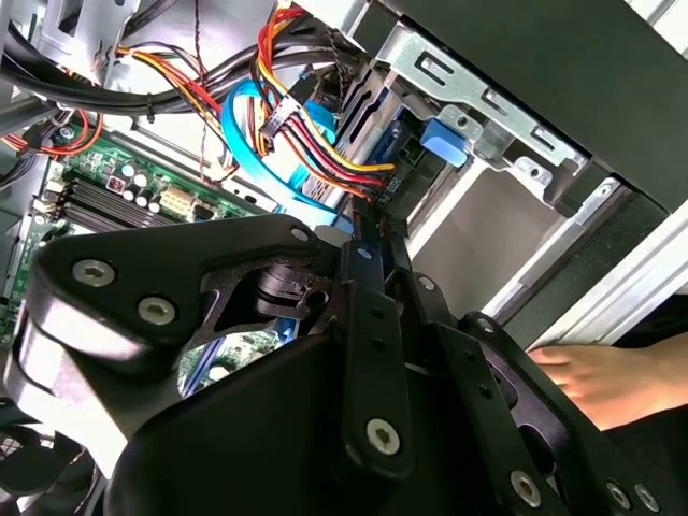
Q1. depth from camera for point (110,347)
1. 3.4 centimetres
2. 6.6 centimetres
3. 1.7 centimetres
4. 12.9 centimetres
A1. 2

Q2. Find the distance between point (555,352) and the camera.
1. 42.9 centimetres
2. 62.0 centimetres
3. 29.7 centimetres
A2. 1

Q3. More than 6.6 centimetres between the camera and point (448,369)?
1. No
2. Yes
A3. 2

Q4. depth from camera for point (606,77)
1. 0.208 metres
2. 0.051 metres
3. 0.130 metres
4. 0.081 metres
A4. 3

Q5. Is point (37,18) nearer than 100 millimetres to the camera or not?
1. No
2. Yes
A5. 1

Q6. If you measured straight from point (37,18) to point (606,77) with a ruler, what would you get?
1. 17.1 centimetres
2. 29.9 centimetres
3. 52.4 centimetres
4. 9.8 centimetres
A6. 2

